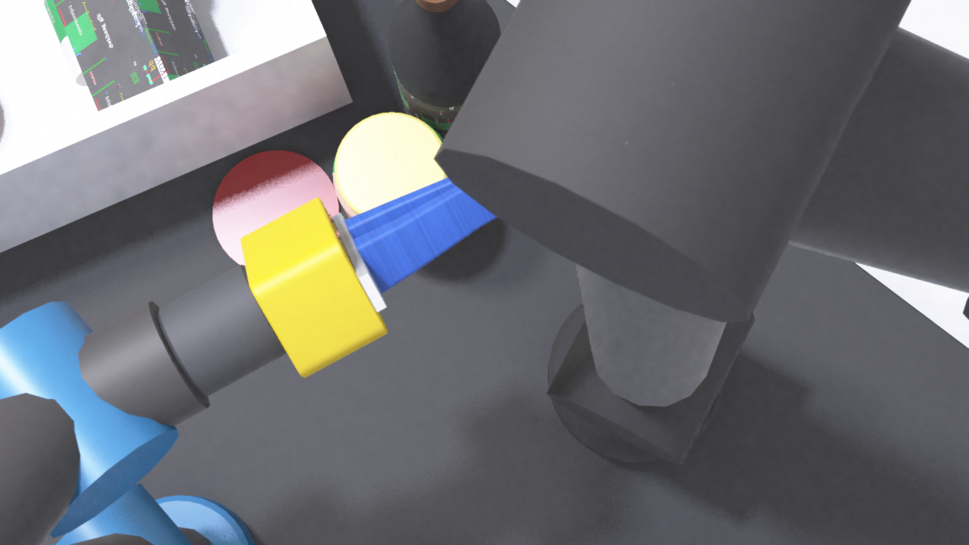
What's the depth of the surface at x=158, y=497 in this frame in meters? Approximately 1.155 m.
What's the depth of the surface at x=255, y=493 in this frame in meters? Approximately 1.154 m.
What's the depth of the surface at x=269, y=204 in this frame in meters? Approximately 1.185 m.
What's the depth of the surface at x=503, y=314 in this frame in meters? Approximately 1.172 m.
